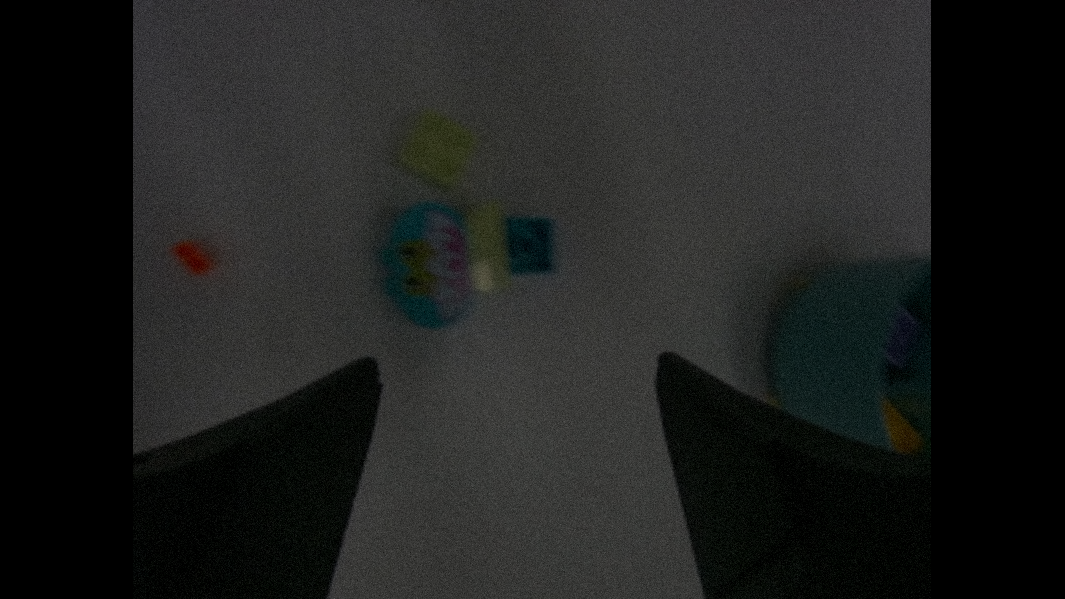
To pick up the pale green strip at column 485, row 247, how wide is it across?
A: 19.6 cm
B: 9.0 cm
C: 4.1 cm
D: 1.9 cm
D
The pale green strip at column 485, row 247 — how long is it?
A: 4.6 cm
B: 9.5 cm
A
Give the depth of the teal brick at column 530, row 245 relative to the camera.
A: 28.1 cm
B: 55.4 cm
A
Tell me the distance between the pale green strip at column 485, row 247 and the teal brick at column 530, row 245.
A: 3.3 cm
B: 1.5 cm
A
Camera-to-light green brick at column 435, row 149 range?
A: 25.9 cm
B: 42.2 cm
A
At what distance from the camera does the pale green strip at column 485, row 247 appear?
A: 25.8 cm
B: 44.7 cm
A
